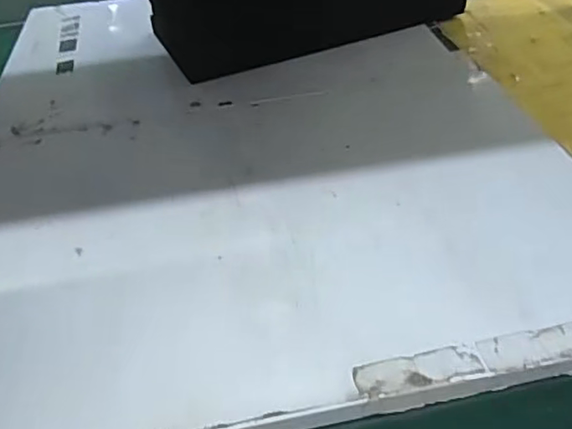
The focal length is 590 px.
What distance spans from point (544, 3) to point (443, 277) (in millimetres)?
715

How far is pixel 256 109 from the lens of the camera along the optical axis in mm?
787

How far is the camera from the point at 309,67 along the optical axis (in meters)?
0.879

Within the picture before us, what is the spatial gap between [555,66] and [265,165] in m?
0.469

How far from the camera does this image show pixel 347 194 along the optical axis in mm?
626

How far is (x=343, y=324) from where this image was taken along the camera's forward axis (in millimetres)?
504

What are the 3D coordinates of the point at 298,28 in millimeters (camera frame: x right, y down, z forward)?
(19, -283, 892)

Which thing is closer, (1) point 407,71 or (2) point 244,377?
(2) point 244,377

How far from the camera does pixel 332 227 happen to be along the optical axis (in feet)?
1.942

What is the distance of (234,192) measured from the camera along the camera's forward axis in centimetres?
64.8

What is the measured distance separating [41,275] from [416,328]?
0.352 metres

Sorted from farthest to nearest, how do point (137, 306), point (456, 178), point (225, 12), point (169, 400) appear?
point (225, 12) → point (456, 178) → point (137, 306) → point (169, 400)

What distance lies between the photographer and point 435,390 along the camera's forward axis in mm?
456

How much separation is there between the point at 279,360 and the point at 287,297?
6.6 centimetres

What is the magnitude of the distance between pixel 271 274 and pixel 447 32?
0.587 m

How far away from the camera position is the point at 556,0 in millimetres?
1027

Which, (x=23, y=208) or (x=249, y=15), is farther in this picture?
(x=249, y=15)

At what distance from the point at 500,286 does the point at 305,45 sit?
0.535 m

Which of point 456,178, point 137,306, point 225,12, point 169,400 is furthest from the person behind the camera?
point 225,12

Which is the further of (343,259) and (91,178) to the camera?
(91,178)

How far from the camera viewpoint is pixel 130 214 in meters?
0.635

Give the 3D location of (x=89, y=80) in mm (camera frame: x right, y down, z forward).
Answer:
(-291, -198, 877)

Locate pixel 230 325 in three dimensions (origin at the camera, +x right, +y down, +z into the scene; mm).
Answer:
(-47, 94, 515)
